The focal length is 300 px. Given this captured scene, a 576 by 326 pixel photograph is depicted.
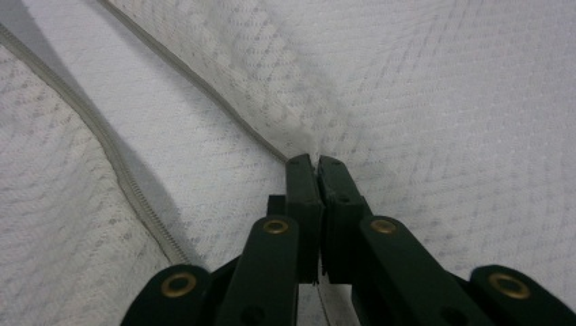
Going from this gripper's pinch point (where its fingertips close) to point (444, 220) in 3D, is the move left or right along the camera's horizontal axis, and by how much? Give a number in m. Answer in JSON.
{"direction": "right", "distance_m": 0.049}

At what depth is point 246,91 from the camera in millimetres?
107

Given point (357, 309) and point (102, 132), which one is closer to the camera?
point (357, 309)

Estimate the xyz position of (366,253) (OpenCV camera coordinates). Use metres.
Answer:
(0.017, 0.020, 0.065)

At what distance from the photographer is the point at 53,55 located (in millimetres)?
122

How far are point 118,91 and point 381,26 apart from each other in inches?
4.57

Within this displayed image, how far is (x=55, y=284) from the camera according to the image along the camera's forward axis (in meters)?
0.096

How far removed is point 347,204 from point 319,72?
0.070 meters

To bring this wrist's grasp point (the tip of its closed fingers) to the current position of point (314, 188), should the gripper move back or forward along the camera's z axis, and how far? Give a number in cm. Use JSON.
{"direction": "back", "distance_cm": 3.2}

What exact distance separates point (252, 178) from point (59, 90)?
0.084 meters

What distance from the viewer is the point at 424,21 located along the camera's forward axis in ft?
0.444

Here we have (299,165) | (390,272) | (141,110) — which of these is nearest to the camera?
(390,272)

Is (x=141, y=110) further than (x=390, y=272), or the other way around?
(x=141, y=110)

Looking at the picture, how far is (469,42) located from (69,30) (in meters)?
0.176

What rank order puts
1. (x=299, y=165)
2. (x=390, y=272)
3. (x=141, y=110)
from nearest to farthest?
(x=390, y=272)
(x=299, y=165)
(x=141, y=110)

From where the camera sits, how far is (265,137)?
0.319 feet

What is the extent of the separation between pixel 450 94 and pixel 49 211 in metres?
0.161

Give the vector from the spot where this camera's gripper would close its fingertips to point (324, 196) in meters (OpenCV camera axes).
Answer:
(0.001, 0.003, -0.032)

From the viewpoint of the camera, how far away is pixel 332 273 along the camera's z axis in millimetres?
78

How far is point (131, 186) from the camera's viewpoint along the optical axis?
10.7cm

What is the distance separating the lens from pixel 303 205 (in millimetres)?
75

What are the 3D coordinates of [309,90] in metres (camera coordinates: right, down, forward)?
(0.009, -0.029, 0.121)

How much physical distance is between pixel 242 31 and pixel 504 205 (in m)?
0.126

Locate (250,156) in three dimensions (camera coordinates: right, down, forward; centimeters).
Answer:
(-1.2, -0.2, 9.9)

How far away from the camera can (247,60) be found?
0.122 metres

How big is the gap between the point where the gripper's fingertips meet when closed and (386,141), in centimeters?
3.4

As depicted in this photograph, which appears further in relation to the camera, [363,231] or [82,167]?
[82,167]
